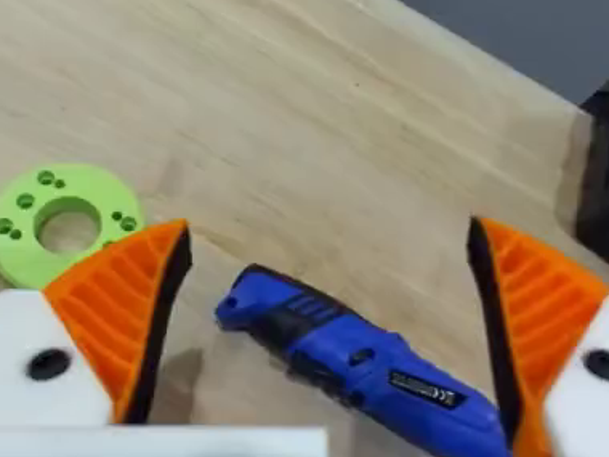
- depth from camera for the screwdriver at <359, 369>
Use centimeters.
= 35.0
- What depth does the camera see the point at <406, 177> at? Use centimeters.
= 47.0
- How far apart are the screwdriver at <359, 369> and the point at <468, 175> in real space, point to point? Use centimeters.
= 21.6
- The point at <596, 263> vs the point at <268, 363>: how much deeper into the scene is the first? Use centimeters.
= 11.4
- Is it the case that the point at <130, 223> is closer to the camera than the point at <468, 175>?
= Yes.
